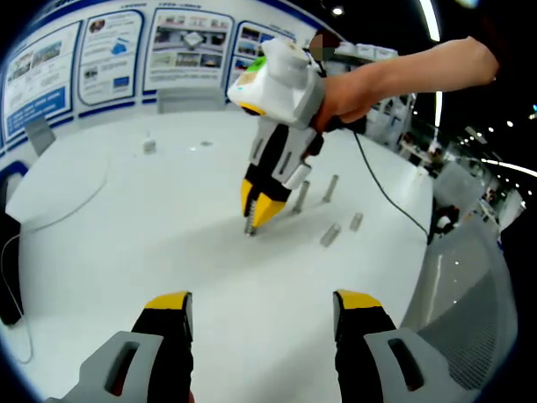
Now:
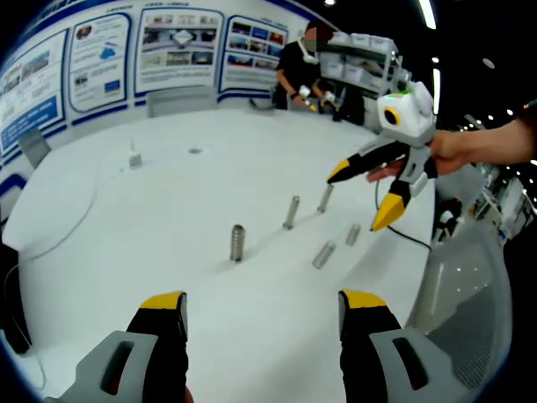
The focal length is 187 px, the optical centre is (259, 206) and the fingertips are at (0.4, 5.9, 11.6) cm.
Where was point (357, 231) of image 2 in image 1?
[359, 219]
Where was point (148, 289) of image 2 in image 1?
[152, 268]
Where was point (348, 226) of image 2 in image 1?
[352, 214]
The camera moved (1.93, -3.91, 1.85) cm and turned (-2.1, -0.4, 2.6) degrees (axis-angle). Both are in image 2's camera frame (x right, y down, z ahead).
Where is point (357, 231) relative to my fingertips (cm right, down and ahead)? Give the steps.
Same point in image 1: (359, 219)
Lens distortion: too large to triangulate
Depth by eye ~ 29.6 cm
Right of the camera ~ 17.3 cm
Down from the camera ~ 4.5 cm
From the fingertips = (right, down, depth) - fingertips = (17.3, 4.5, 29.6) - (0.4, 5.9, 11.6) = (16.9, -1.4, 18.0) cm
Between the fingers? no
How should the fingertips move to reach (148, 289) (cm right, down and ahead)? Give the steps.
Same point in image 1: (152, 268)
Lens distortion: too large to triangulate
Depth by eye ~ 18.0 cm
Right of the camera ~ -13.3 cm
Down from the camera ~ 9.9 cm
From the fingertips = (right, down, depth) - fingertips = (-13.3, 9.9, 18.0) - (0.4, 5.9, 11.6) = (-13.7, 4.0, 6.4) cm
Between the fingers? no
